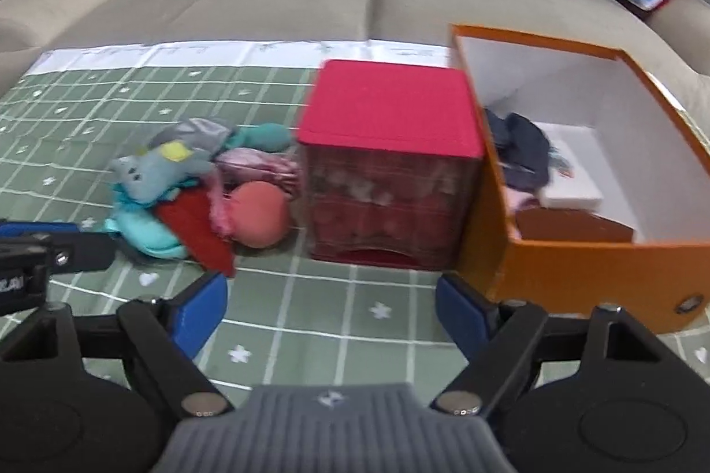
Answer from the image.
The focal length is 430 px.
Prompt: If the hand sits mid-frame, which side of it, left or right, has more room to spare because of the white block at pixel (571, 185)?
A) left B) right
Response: A

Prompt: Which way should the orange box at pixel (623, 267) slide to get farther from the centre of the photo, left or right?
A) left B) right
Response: B

